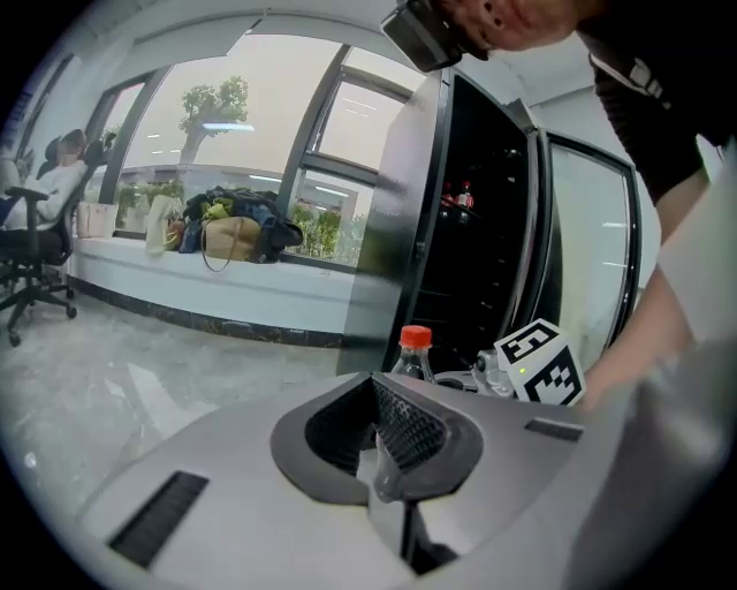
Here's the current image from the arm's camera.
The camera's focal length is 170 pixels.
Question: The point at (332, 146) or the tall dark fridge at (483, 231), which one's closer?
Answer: the tall dark fridge at (483, 231)

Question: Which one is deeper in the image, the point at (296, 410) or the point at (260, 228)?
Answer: the point at (260, 228)

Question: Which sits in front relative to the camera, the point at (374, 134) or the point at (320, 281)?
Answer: the point at (320, 281)

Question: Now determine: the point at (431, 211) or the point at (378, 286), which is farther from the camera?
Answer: the point at (378, 286)

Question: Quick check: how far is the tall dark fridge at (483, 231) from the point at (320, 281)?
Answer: approximately 69.3 centimetres

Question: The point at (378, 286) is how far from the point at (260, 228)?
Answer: approximately 67.3 centimetres

